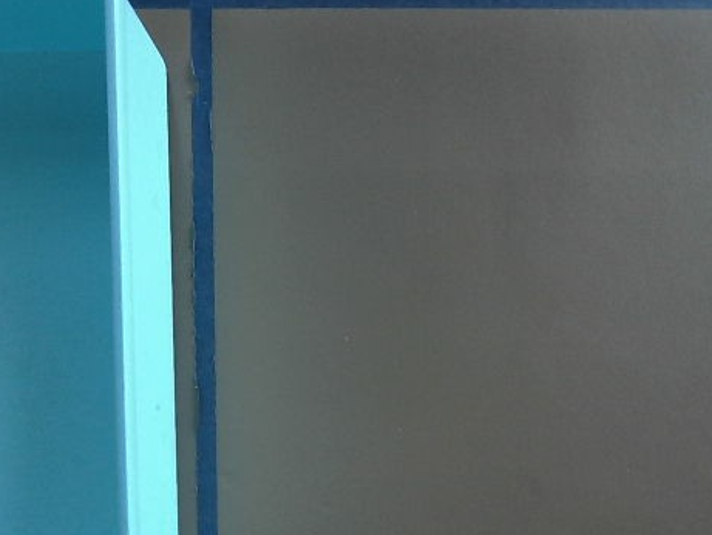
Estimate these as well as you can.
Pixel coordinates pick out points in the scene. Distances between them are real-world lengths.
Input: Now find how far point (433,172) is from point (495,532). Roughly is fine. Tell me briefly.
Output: From point (495,532) to point (433,172) it is 7 inches.
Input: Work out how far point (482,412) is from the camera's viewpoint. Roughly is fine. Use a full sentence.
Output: From where the picture was taken, point (482,412) is about 14 inches away.
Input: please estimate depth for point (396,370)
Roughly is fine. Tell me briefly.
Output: The distance from the camera to point (396,370) is 14 inches.
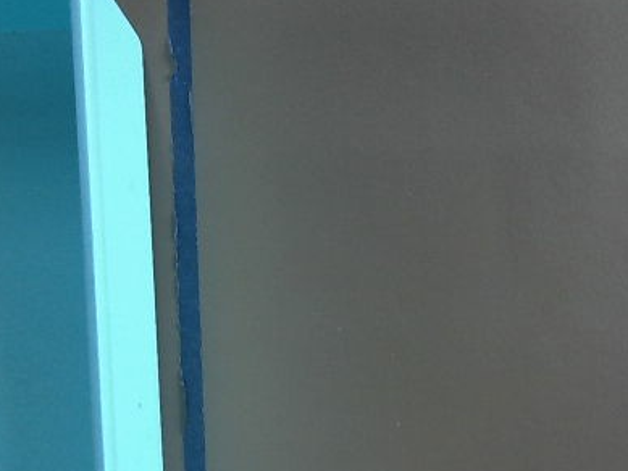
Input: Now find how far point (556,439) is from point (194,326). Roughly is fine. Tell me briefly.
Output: From point (194,326) to point (556,439) it is 7 inches.
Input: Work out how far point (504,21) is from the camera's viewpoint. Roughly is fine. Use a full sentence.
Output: From where the picture was taken, point (504,21) is about 13 inches away.
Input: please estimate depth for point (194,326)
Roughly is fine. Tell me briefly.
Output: The distance from the camera to point (194,326) is 14 inches.
